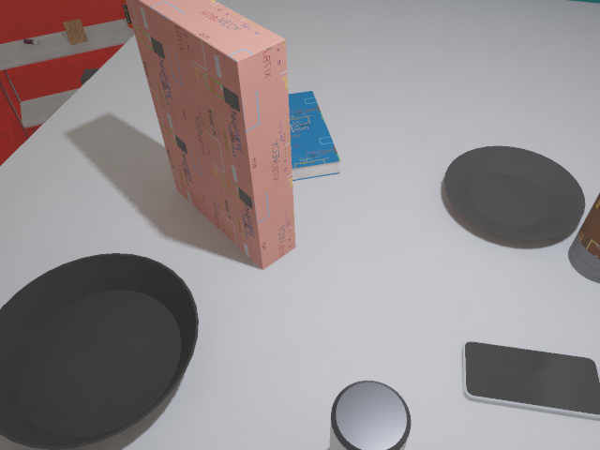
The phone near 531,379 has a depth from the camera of 57.3 cm.
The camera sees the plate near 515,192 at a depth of 77.3 cm.
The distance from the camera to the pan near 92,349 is 61.6 cm.
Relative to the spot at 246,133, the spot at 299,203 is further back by 24.6 cm.
